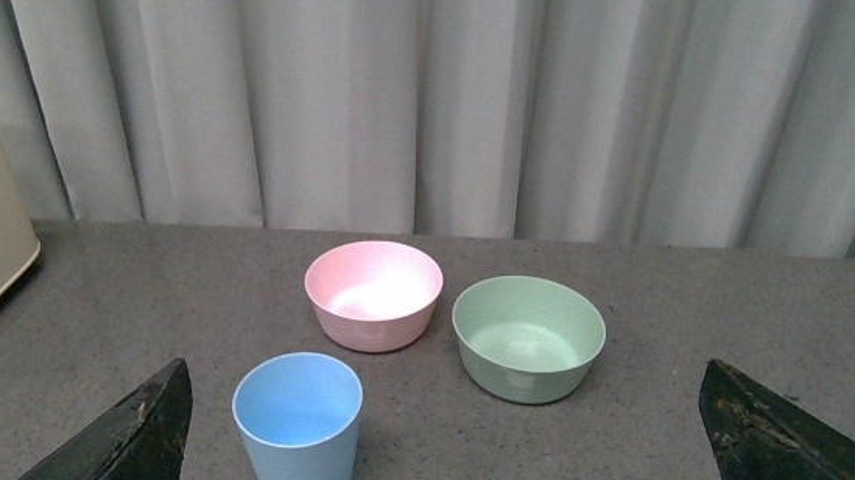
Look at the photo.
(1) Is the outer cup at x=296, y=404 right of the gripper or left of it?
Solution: From what I can see, left.
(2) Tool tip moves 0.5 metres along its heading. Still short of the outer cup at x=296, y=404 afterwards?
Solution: no
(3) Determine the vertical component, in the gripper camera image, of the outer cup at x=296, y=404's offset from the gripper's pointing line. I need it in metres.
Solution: Moving 0.233 metres down aligns it.
